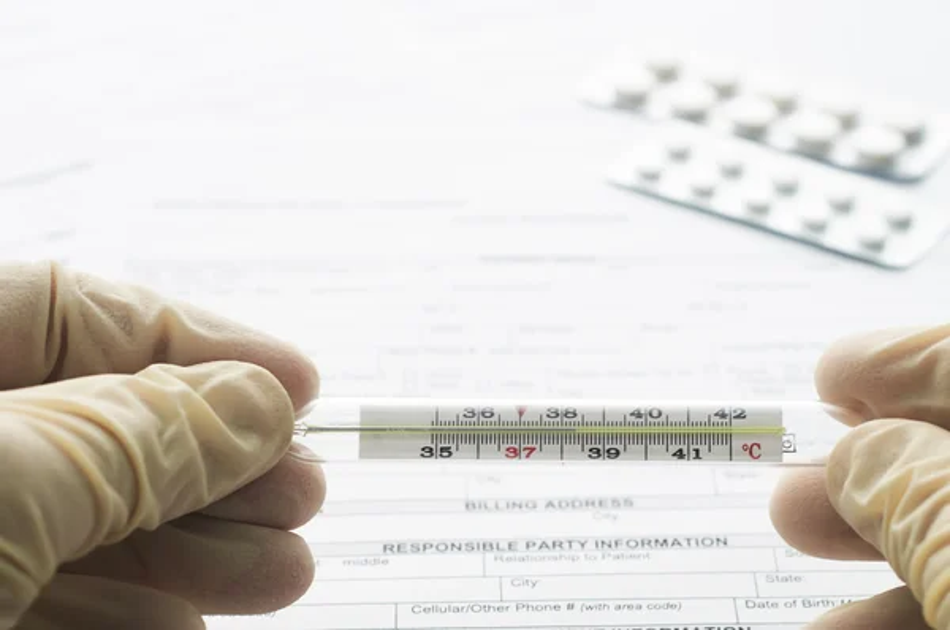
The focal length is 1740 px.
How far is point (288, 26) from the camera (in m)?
0.403
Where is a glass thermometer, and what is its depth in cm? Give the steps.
Location: (570, 431)
Opposite edges: (295, 431), (855, 421)
Apparent size = sqrt((855 - 295)^2 + (431 - 421)^2) = 560 px
Actual size ≈ 9.0 cm
Distance = focal length * actual size / apparent size = 1740 * 9.0 / 560 = 28.0 cm
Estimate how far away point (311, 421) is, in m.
0.280
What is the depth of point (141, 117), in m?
0.377
